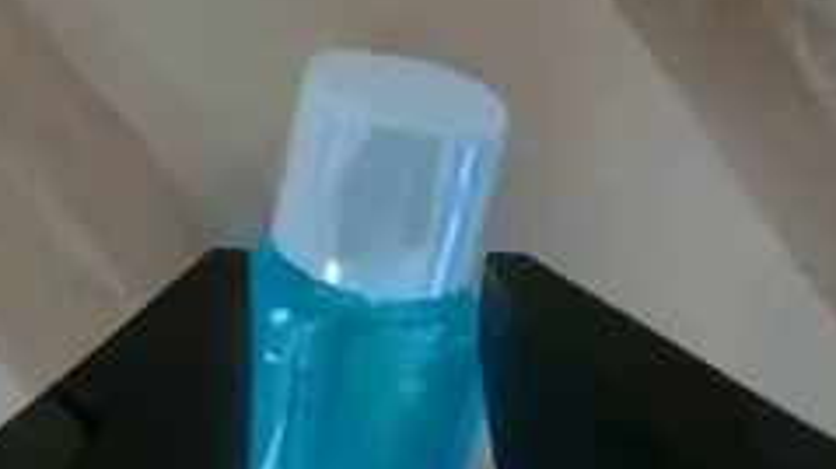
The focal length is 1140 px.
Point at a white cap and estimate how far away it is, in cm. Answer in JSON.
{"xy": [404, 127], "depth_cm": 12.4}
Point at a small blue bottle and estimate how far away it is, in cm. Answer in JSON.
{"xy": [372, 257], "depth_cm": 12.7}
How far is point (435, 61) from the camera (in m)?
0.13
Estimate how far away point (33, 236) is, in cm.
14.5
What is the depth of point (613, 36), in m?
0.13
